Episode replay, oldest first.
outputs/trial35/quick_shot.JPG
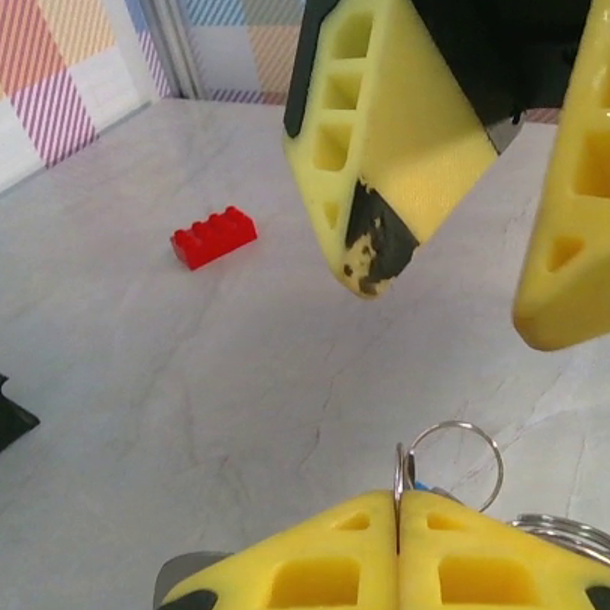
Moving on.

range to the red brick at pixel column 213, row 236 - 48.8 cm.
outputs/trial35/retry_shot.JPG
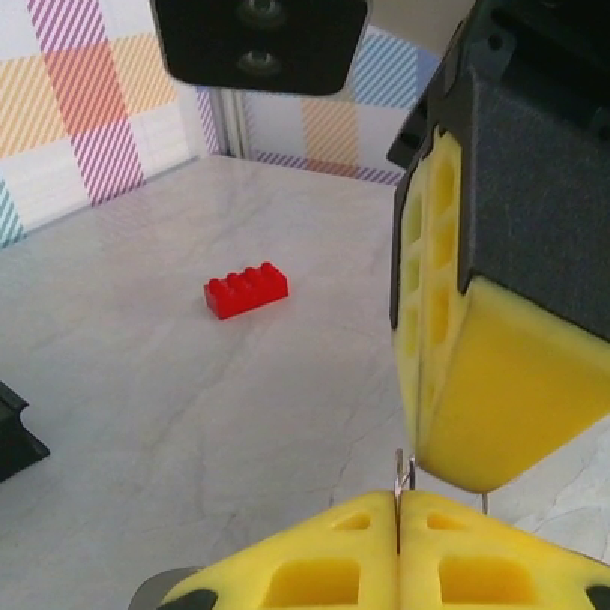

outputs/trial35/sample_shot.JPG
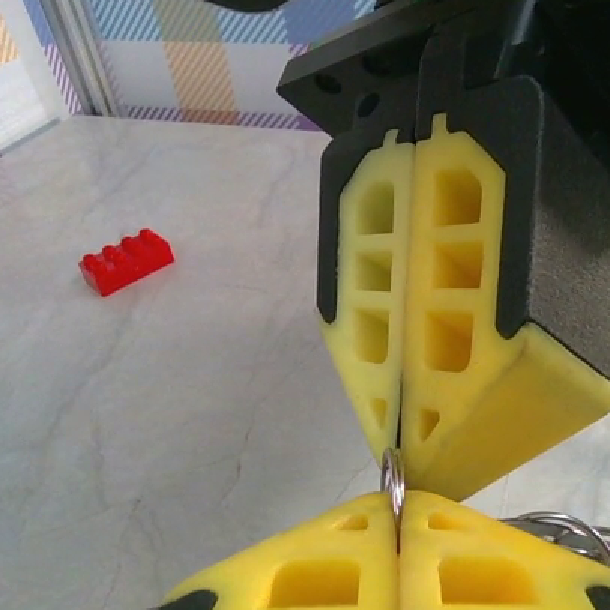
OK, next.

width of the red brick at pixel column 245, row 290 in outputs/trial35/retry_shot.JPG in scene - 3.3 cm.
